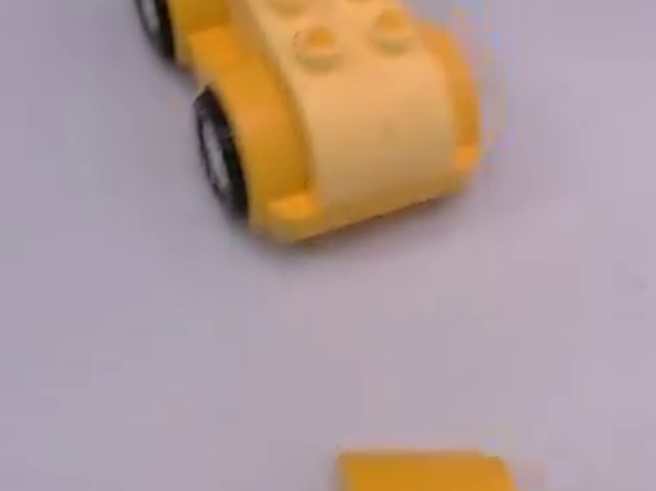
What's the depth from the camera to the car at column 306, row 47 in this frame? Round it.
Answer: approx. 0.16 m
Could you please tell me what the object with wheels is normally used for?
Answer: Playing
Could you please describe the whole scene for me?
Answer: A yellow and orange toy car with studs on top and black-rimmed wheels sits on a plain, pale greyish-purple surface near the top of the view. Part of another yellow-orange object is visible at the bottom edge. The picture is a little blurry.
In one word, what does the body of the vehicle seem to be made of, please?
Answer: Plastic
